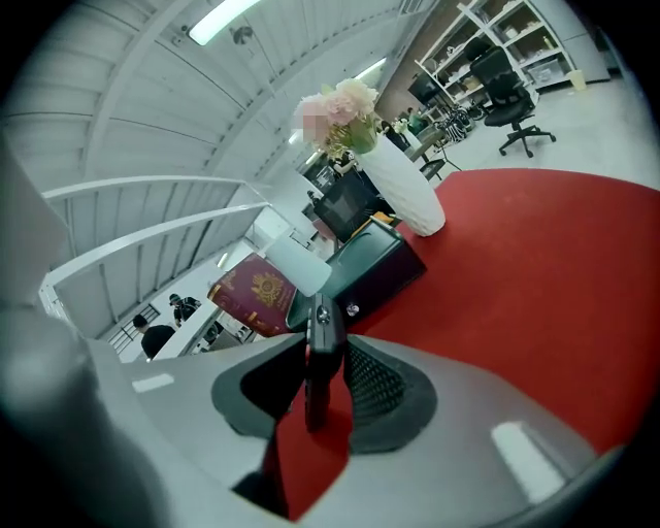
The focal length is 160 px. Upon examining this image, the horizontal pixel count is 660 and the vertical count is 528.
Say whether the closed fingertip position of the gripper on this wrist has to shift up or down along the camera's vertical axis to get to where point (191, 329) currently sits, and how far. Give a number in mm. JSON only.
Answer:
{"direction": "down", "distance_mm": 178}

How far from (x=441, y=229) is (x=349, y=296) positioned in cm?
20.1

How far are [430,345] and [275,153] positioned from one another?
4826mm

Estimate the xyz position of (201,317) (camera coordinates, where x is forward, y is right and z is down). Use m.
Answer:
(0.441, -0.438, 0.207)

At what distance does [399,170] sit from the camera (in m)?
0.21

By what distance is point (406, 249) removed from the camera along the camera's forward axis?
7.86 inches

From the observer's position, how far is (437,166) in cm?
141.7

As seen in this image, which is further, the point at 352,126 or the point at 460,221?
the point at 460,221

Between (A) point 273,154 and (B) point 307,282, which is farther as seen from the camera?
(A) point 273,154

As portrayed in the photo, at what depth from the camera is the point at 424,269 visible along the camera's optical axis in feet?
0.69

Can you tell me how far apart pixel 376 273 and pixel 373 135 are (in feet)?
0.67

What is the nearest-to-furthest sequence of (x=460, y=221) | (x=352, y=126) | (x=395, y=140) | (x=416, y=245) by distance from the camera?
(x=352, y=126)
(x=460, y=221)
(x=416, y=245)
(x=395, y=140)

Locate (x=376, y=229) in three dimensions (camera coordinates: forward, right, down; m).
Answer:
(0.278, 0.092, -0.053)

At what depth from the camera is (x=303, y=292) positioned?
0.30 metres

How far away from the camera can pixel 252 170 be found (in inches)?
137.60

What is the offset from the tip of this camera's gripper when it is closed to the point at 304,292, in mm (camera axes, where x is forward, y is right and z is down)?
(192, -37, 14)

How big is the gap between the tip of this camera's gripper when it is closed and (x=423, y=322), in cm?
13.7

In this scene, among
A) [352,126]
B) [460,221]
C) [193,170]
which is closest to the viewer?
[352,126]

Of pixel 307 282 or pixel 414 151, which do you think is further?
pixel 414 151

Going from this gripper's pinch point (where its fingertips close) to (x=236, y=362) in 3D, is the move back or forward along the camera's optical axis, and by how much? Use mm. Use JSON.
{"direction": "back", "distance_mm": 52}

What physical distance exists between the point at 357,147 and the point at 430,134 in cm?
179.7

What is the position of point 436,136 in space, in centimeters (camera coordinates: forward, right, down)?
(113.2, 109.8, -121.6)

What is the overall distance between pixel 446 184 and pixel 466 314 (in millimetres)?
332

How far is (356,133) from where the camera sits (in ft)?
0.60

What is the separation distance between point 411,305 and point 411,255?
2.75 inches

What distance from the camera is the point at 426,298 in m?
0.18

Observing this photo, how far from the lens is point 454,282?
0.530 feet
